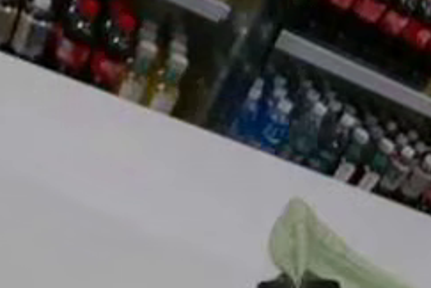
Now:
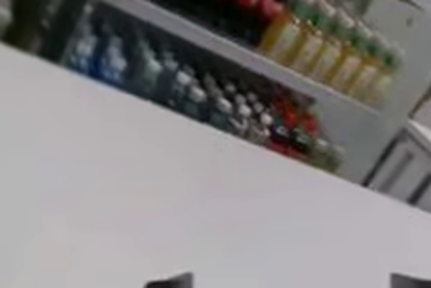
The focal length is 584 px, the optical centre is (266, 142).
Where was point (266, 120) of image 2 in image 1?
[430, 161]
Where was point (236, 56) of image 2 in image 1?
[403, 97]
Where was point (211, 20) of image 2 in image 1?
[379, 61]
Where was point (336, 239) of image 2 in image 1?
out of view
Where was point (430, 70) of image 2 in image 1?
out of view
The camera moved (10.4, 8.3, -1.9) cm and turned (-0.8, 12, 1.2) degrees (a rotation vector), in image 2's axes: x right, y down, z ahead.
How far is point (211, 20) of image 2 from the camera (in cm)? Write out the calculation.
In image 1: (379, 61)
Lens distortion: small
Without the rotation = (379, 61) rotated by (0.8, -12, -1.2) degrees = (254, 53)
Parallax in x = 254 - 211 = 43 px
Pixels from centre = 254 - 266 = -12 px
Depth = (focal length * move right - pixels from centre * move ahead) / parallax = (584 * 10.4 - (-12) * (-1.9)) / 43 = (6073.6 - 22.8) / 43 = 6050.8 / 43 = 140.7 cm
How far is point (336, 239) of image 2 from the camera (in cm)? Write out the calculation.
In image 1: out of view, so can't triangulate
Estimated depth ≈ 59.6 cm
